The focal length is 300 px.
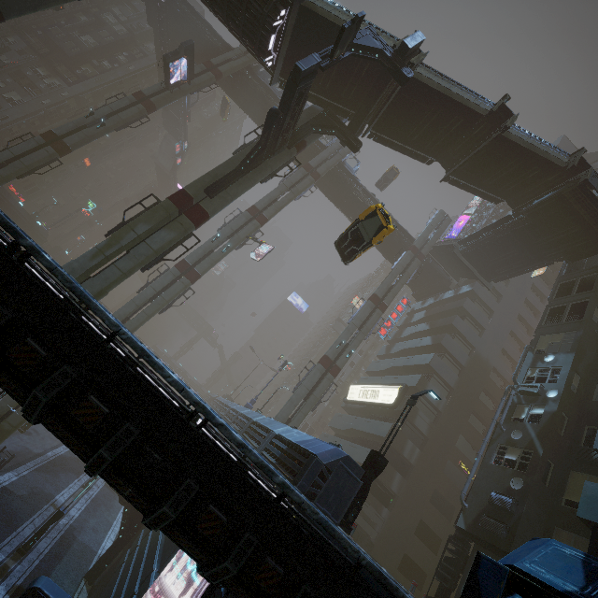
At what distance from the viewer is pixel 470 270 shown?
30594 mm

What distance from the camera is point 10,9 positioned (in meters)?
16.5

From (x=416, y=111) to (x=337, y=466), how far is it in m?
21.4

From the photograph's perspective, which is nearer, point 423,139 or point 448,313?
point 423,139

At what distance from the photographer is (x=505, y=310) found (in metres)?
37.2

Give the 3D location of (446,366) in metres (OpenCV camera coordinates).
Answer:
(15.71, 7.23, 31.92)

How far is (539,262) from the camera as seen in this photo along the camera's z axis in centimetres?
2614

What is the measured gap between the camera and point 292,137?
19.6m

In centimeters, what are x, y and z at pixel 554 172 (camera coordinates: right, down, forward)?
(1872, -928, 2191)

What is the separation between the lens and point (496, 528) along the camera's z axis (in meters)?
14.4

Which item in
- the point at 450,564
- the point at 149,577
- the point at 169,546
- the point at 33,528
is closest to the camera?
the point at 149,577

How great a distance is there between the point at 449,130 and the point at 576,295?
1532cm

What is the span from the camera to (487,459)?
58.4 ft

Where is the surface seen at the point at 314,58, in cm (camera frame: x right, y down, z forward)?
(73, -1139, 1416)

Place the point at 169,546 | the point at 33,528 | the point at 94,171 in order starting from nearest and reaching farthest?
the point at 169,546 < the point at 33,528 < the point at 94,171

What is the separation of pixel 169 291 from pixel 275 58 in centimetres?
1854

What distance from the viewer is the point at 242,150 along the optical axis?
1867 cm

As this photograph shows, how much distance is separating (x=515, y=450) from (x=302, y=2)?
2747 centimetres

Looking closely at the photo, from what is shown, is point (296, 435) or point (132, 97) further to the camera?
point (132, 97)

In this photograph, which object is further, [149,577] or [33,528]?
[33,528]

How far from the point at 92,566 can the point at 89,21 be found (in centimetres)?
7525

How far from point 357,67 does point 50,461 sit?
129 ft

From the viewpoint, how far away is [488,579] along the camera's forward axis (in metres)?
4.28
